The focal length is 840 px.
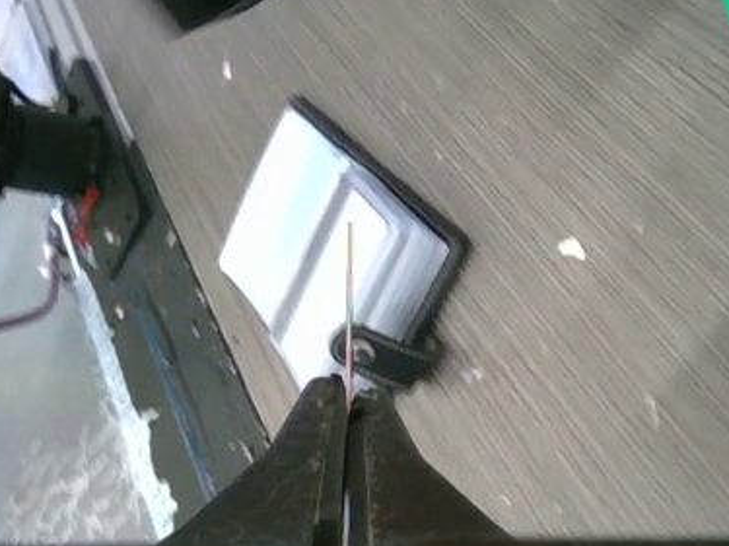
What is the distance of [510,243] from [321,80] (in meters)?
0.159

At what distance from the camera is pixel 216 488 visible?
1.517 ft

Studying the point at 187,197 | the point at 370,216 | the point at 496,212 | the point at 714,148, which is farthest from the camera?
the point at 187,197

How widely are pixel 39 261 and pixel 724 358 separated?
0.602 metres

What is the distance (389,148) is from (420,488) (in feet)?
0.989

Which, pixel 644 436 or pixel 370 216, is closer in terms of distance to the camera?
pixel 644 436

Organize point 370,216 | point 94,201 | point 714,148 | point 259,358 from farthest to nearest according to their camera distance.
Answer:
point 94,201, point 259,358, point 370,216, point 714,148

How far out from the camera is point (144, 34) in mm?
603

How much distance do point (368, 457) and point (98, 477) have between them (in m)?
0.523

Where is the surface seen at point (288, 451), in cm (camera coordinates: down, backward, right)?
(2.3, -10.7, -1.0)

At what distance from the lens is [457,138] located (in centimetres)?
35.1

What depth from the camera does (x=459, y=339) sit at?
0.339m

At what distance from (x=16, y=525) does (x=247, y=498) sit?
68.9 cm

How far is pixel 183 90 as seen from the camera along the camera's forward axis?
545 millimetres

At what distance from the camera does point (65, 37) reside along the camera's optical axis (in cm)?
72.2

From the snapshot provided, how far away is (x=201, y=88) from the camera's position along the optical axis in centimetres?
52.9

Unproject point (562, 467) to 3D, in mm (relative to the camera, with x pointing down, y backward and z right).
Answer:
(69, -294, 70)

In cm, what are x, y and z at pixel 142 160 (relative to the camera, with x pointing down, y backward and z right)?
(-7.7, -58.3, -15.3)

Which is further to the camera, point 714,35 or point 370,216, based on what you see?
point 370,216

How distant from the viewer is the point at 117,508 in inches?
21.71

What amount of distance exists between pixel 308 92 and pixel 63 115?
0.250 m

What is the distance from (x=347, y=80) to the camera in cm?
41.4

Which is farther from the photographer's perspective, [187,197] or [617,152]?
[187,197]
